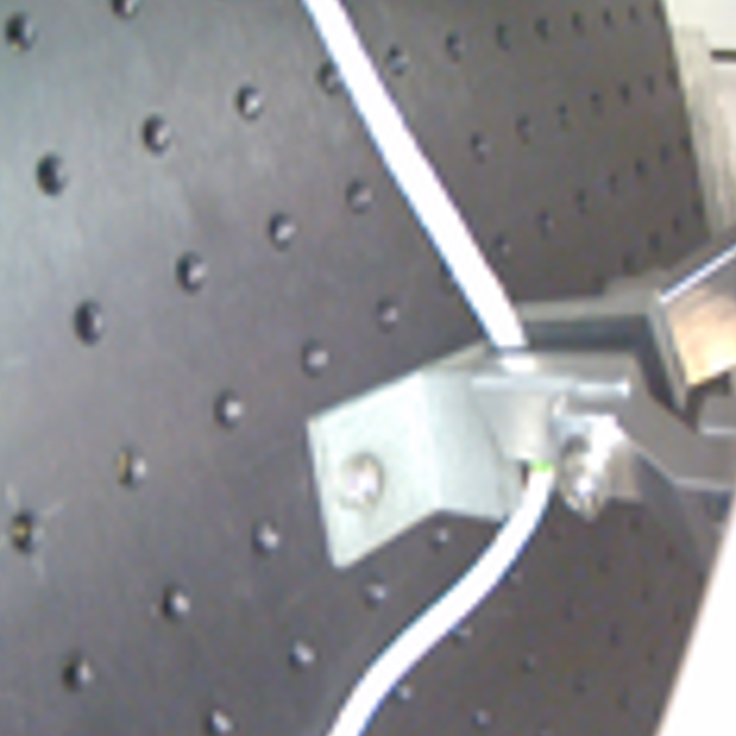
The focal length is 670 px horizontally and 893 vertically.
[request] Report the depth value at the spot at pixel (412, 135).
[reply] about 7.2 inches
[request] Report the depth value at the spot at pixel (273, 91).
[reply] about 6.2 inches
[request] Report the depth value at the spot at pixel (217, 160).
[reply] about 5.8 inches
[request] Report the depth value at the spot at pixel (40, 732).
[reply] about 4.8 inches
[request] Report the depth value at the spot at pixel (198, 405).
[reply] about 5.7 inches
[request] Report the depth value at the spot at pixel (166, 418).
[reply] about 5.5 inches
[request] Where along the depth axis is the spot at pixel (405, 9), counting from the camera?
[reply] about 7.2 inches
